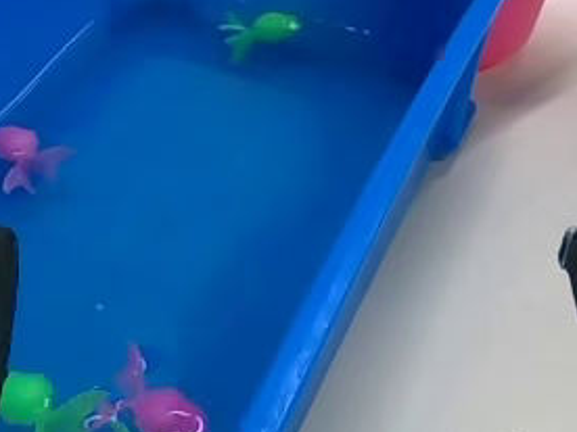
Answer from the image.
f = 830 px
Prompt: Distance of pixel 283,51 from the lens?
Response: The depth is 16.8 in.

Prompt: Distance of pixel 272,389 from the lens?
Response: The depth is 8.3 in.

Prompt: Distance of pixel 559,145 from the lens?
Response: The depth is 15.9 in.

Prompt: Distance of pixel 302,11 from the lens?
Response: The depth is 16.6 in.

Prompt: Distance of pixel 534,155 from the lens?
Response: The depth is 15.7 in.

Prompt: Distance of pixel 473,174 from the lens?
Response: The depth is 15.1 in.

